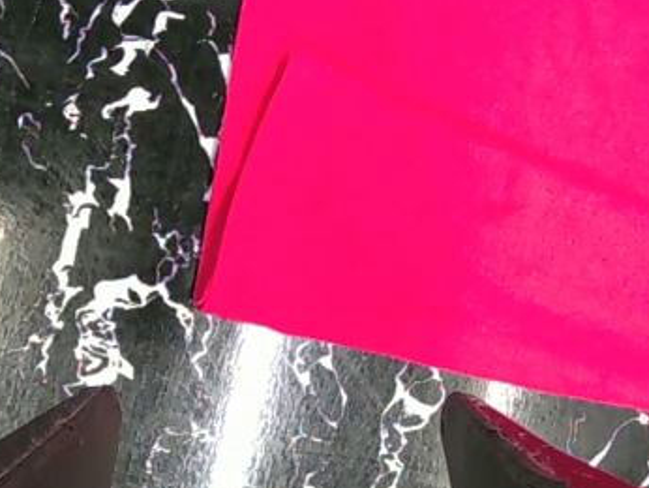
### Tell me how far into the scene point <556, 23> sits, measured from the camera. I need it in cm.
34.6 cm

### Tell me how far into the scene point <72, 325> sits, measured from the camera. I need it in cm.
29.2 cm

### Tell me how far into the scene point <469, 32> sits, measured from the camera. I need it in cm.
33.4 cm

### Tell me how far into the scene point <90, 336> sits, measured from the camera. I need it in cm.
29.4 cm

### Tell me how far into the scene point <269, 192> sits, measured from the camera. I need it in cm.
30.8 cm

### Tell me how far into the scene point <190, 40> sits, measured from the camera. I need it in cm.
30.4 cm

